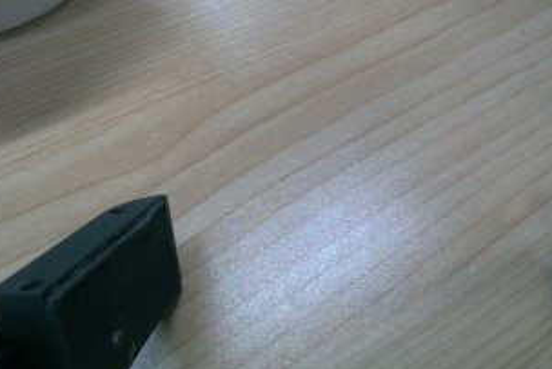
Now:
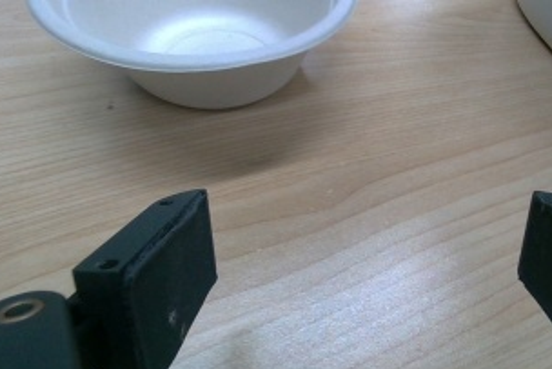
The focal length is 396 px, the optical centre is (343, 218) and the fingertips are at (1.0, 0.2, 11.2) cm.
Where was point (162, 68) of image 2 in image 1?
out of view
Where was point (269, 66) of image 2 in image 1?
out of view
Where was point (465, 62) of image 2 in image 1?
out of view
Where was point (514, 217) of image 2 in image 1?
[431, 125]
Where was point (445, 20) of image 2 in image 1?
out of view
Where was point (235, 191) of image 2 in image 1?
[11, 161]
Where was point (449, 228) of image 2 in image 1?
[333, 159]
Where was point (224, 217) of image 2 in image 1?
out of view
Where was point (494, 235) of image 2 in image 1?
[401, 158]
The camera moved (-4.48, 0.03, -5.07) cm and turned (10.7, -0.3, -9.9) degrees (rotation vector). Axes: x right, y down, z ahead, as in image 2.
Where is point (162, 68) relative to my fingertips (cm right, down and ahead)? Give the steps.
Match in image 1: out of view, so can't triangulate
Depth by eye ≈ 13.7 cm
Right of the camera = (x − centre x) × depth / focal length = (162 − 343) × 13.7 / 396 = -6.3 cm
Down from the camera = (y − centre y) × depth / focal length = (68 − 218) × 13.7 / 396 = -5.2 cm
From the fingertips = (right, down, depth) − fingertips = (-6.3, -5.2, 13.7) − (1.0, 0.2, 11.2) = (-7.3, -5.4, 2.5) cm
Would closing now pinch that exact spot? no
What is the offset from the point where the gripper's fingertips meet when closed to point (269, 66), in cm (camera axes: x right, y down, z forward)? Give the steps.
Match in image 1: out of view, so can't triangulate
Depth by eye ≈ 16.0 cm
Right of the camera = (x − centre x) × depth / focal length = (269 − 343) × 16.0 / 396 = -3.0 cm
Down from the camera = (y − centre y) × depth / focal length = (66 − 218) × 16.0 / 396 = -6.1 cm
From the fingertips = (right, down, depth) − fingertips = (-3.0, -6.1, 16.0) − (1.0, 0.2, 11.2) = (-4.0, -6.3, 4.8) cm
Would closing now pinch that exact spot? no
